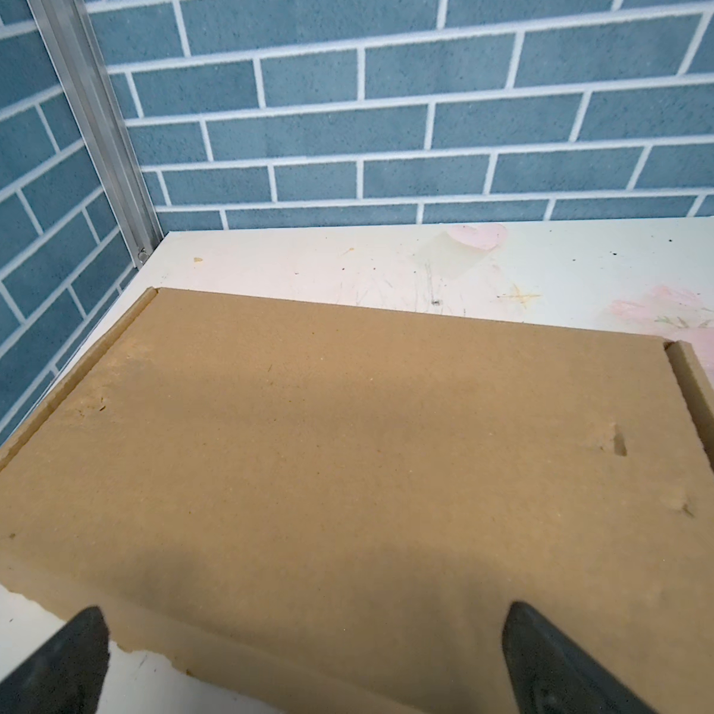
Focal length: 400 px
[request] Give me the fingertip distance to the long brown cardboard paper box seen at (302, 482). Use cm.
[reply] Roughly 6.2 centimeters.
